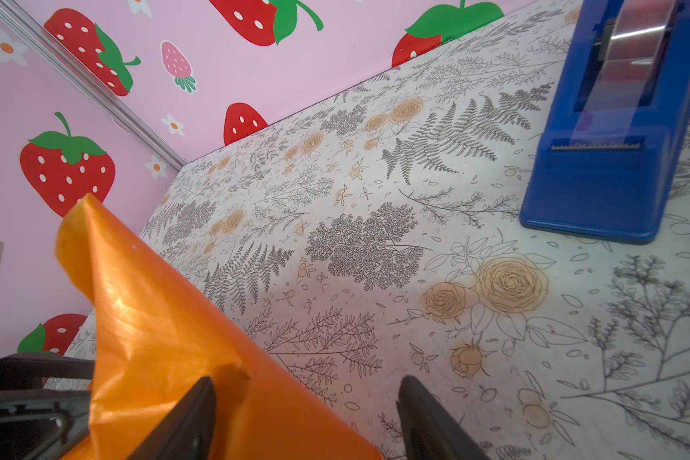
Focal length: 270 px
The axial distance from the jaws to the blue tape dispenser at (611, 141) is 0.073 meters.
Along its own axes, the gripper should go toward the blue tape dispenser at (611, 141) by 0.147 meters to the right and 0.067 meters up.
